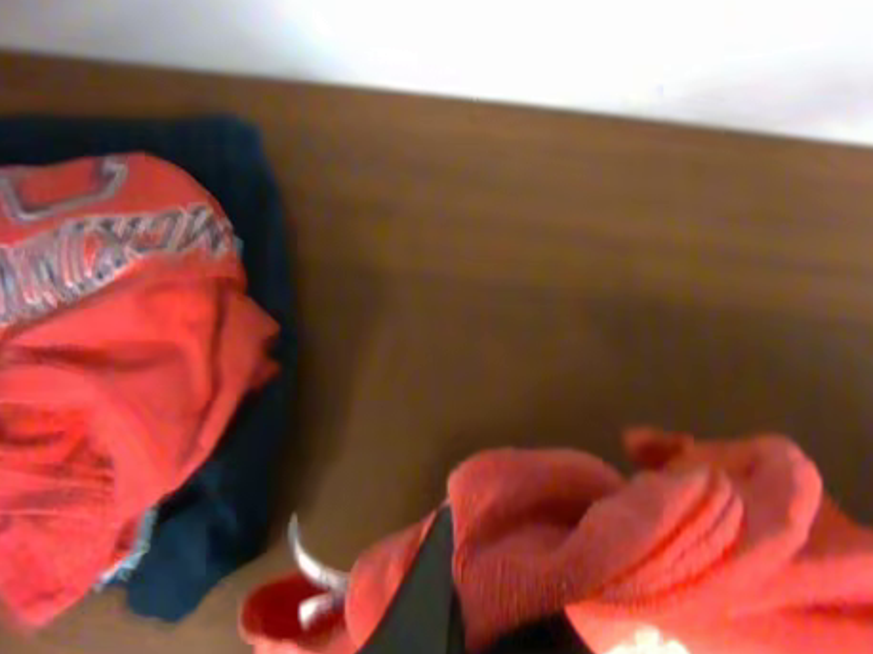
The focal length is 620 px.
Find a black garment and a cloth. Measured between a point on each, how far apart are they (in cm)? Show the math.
Black garment: at (216, 515), depth ≈ 33.2 cm
Cloth: at (71, 332), depth ≈ 32.2 cm
Offset in the image plane ≈ 12.2 cm
Depth offset = 33.2 - 32.2 = 1.0 cm
Distance = √(offset in the image plane² + depth offset²) = √(12.2² + 1.0²) = 12.2 cm
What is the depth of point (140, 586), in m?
0.33
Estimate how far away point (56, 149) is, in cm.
41.6
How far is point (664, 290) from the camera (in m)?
0.45
